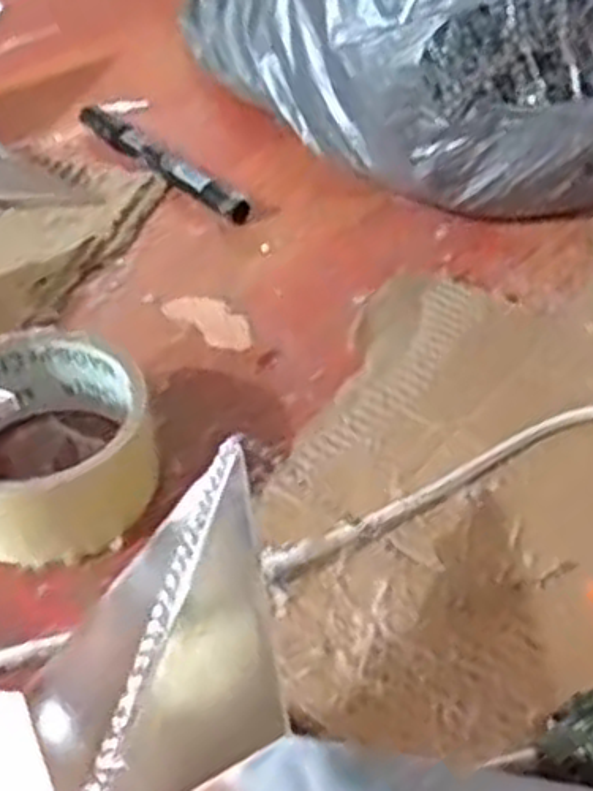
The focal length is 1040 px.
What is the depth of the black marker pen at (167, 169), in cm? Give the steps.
Opposite edges: (87, 106), (246, 222)
Actual size parallel to the image plane ≈ 10.8 cm
Apparent size = √((246 - 87)² + (222 - 106)²) = 197 px
Distance = focal length · actual size / apparent size = 1040 · 10.8 / 197 = 57.0 cm
